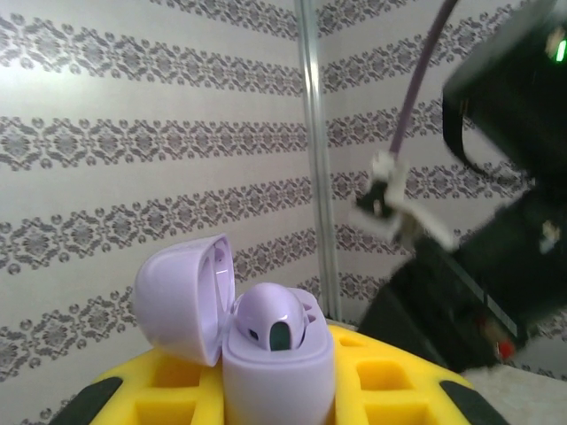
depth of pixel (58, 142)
approx. 49.3 cm

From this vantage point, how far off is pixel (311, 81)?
approx. 87.3 cm

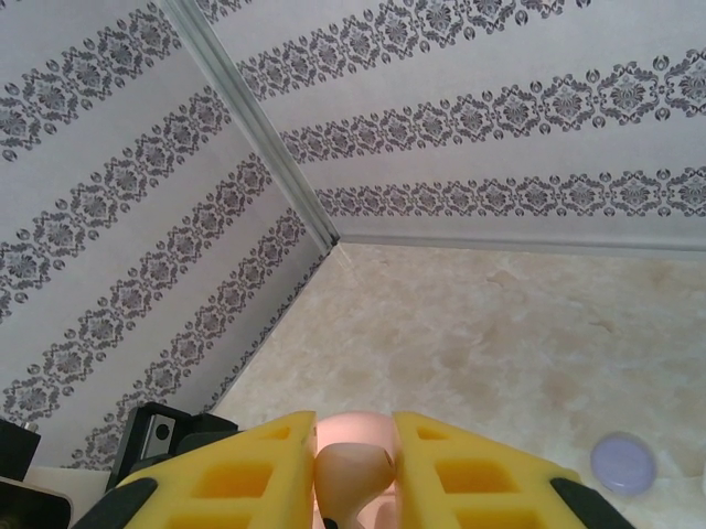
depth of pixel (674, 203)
approx. 51.4 cm

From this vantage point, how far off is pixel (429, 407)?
approx. 53.4 cm

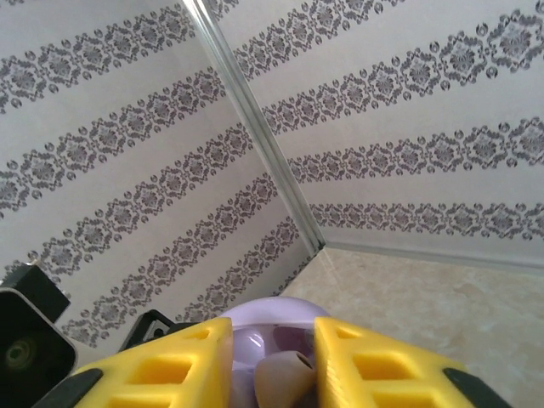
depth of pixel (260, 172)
approx. 82.2 cm

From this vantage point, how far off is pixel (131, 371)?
approx. 6.4 cm

